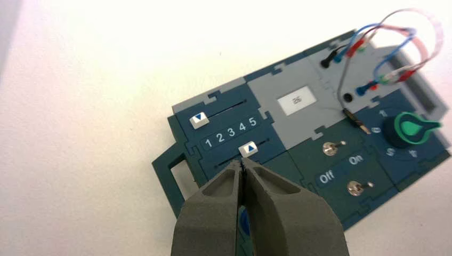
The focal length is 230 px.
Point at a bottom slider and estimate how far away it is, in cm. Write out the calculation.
Pixel: (249, 149)
Opposite edges: (240, 153), (256, 145)
Size in pixels = √((256 - 240)² + (153 - 145)²) = 18 px
Physical size ≈ 2.0 cm
Distance = focal length × physical size / size in pixels = 230 × 2.0 / 18 = 25.6 cm
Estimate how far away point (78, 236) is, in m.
0.30
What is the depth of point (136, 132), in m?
0.35
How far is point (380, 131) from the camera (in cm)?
30.0
